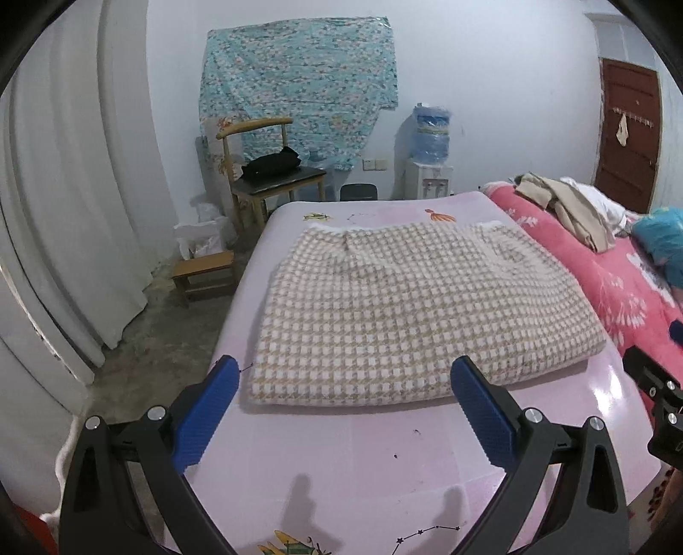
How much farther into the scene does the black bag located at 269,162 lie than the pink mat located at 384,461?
Around 90.9 cm.
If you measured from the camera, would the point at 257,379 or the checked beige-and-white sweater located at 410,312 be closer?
The point at 257,379.
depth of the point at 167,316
Around 103.5 cm.
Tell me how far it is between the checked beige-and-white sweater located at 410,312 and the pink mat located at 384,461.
Around 15.3 cm.
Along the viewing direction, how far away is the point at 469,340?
Around 23.8 cm.
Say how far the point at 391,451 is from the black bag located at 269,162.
Around 122.5 cm.
